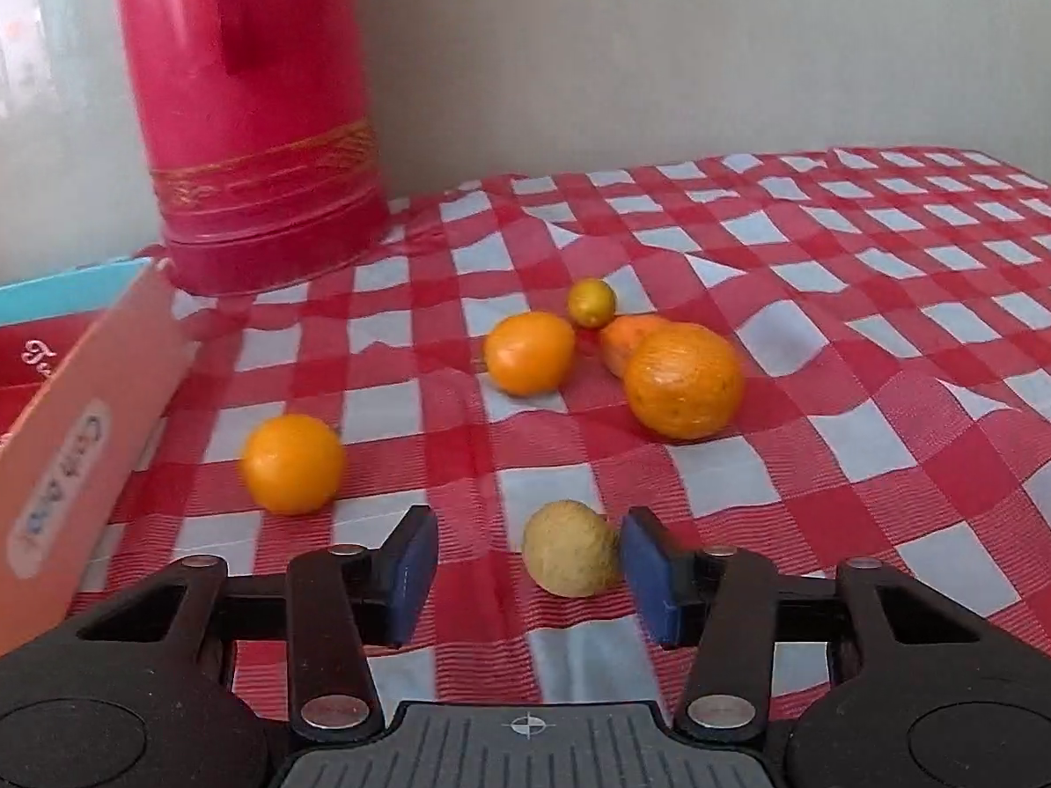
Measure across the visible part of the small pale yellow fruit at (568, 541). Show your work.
True size ≈ 2.6 cm
Endpoints: (566, 500), (573, 598)
Size in the image = sqrt((573 - 566)^2 + (598 - 500)^2) = 98 px
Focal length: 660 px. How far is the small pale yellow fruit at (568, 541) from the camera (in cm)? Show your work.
Depth = focal length * true size / size in the image = 660 * 2.6 / 98 = 17.5 cm
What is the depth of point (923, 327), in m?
0.27
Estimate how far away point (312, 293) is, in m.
0.35
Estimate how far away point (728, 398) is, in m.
0.21
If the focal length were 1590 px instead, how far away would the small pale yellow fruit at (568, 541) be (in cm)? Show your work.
Depth = focal length * true size / size in the image = 1590 * 2.6 / 98 = 42.2 cm
